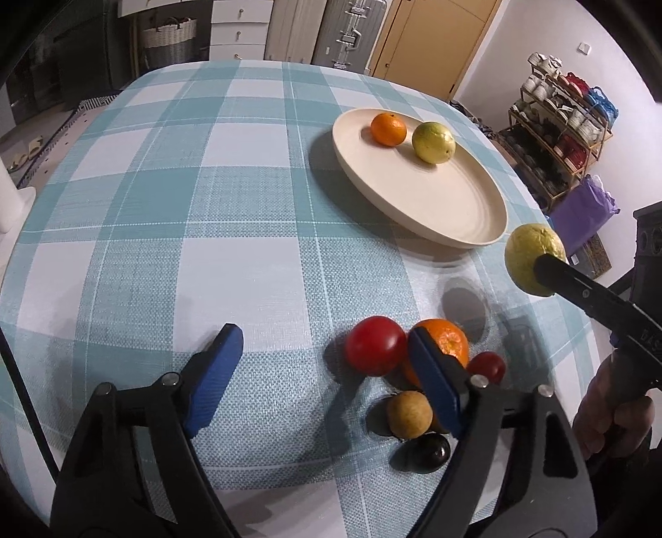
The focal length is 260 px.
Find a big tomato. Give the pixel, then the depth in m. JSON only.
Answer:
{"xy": [375, 346], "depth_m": 0.111}

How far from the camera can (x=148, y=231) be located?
0.469 ft

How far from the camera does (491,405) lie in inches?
2.11

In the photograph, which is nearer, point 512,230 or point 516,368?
point 516,368

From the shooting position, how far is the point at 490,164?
0.338 m

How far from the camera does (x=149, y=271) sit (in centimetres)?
13.0

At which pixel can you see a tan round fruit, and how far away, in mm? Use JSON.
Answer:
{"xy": [408, 414], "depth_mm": 102}

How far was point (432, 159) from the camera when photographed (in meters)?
0.239

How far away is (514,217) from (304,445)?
343 mm

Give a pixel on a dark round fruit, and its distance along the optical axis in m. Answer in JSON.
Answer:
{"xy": [432, 451], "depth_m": 0.093}

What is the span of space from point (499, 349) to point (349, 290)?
0.134m

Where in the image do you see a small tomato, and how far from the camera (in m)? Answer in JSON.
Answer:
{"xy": [488, 366], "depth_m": 0.122}

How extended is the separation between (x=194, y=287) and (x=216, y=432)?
82 mm

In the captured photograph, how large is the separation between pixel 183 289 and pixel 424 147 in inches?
9.90

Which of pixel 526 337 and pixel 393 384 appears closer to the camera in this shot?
pixel 393 384

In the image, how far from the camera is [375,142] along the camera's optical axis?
0.251 m

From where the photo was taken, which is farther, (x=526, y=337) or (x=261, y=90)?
(x=261, y=90)

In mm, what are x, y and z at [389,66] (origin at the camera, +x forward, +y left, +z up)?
(1681, -559, 1653)

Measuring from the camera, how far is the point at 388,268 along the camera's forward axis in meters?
0.172

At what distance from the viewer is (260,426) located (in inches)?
4.08

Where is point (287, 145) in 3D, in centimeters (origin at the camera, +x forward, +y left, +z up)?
(22.1, 3.5, 10.7)
